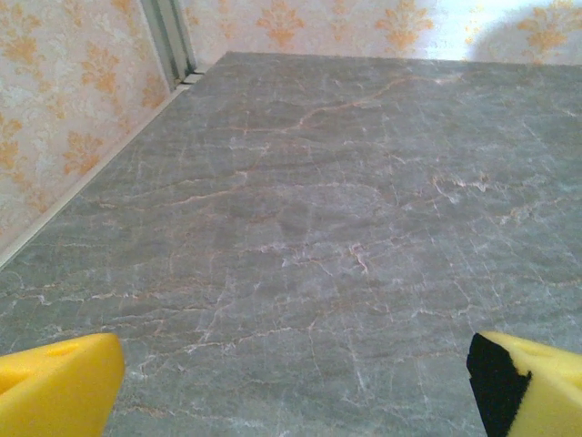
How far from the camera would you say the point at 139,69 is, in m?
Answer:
Approximately 0.435 m.
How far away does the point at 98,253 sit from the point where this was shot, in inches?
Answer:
Approximately 9.3 in.
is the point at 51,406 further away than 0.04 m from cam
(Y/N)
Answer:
Y.
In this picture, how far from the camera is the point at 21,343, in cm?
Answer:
Approximately 19.5 cm.
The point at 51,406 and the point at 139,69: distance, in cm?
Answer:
Approximately 44.6 cm.
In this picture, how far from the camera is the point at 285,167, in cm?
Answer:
Approximately 28.5 cm.
